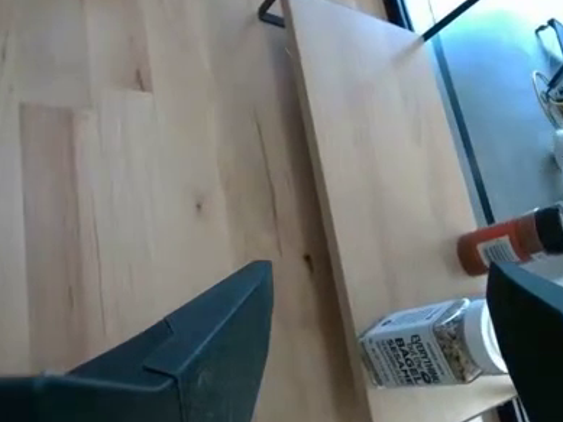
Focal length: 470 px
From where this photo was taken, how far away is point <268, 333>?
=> Point <268, 333> sits about 10.2 centimeters away.
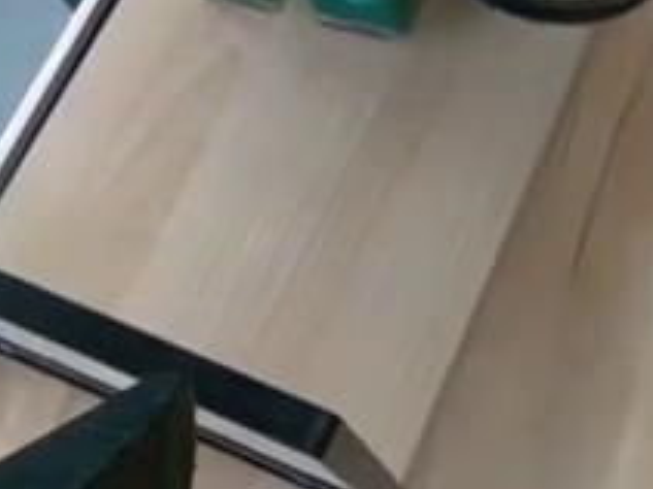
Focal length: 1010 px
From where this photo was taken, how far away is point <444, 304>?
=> Point <444, 304> sits about 36.3 centimeters away.
